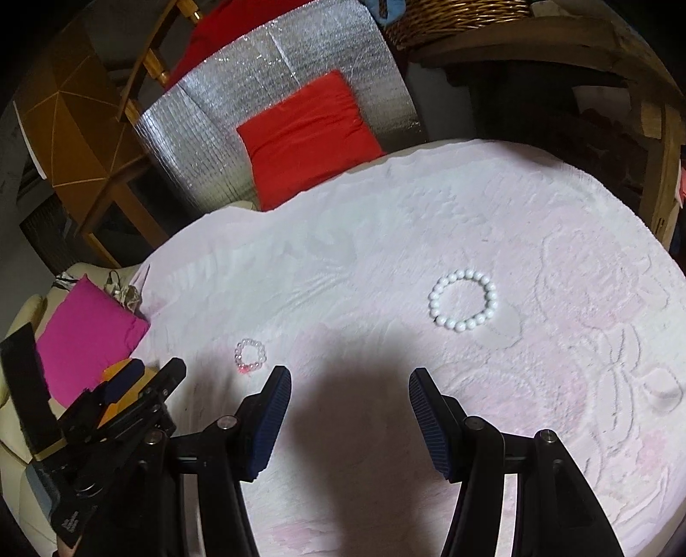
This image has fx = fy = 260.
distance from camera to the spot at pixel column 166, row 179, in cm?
It's 90.1cm away.
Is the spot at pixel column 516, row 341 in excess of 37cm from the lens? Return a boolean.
false
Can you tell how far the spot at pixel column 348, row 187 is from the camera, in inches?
It's roughly 20.0in from the lens.
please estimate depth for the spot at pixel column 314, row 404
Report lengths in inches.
Maybe 8.1in.
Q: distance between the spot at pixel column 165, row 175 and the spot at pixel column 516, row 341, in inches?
I'd say 49.6in.
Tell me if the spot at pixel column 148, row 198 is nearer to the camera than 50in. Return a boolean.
true
